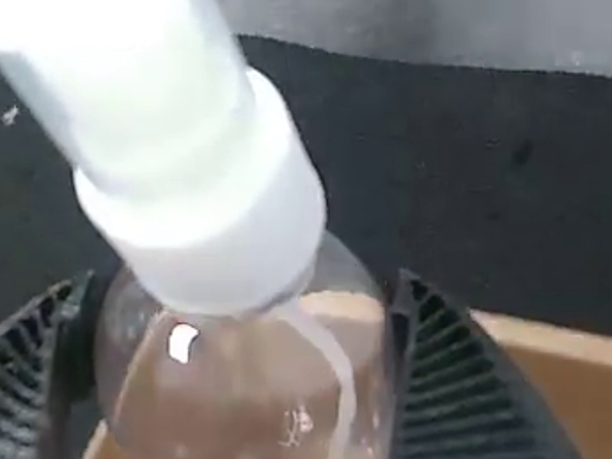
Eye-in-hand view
Q: Give me the depth of pixel [222, 419]. Use millimeters. No need to be exact. Tell me briefly.
A: Close to 108 millimetres.
Q: Is pixel [467, 46] less than 200 millimetres out from the lens? Reply YES or NO.
A: NO
Q: How far into the scene is pixel [346, 213], counting from the camera, in millimeters? No need to be exact. Answer in a sentence.
A: It's roughly 240 millimetres from the lens.
Q: Which object lies further away from the lens, pixel [447, 220] or pixel [378, 59]? Answer in a sentence.
A: Pixel [378, 59] is more distant.
Q: Determine whether pixel [371, 217] is positioned at a distance of less than 100 millimetres from the camera. Reply YES or NO.
A: NO
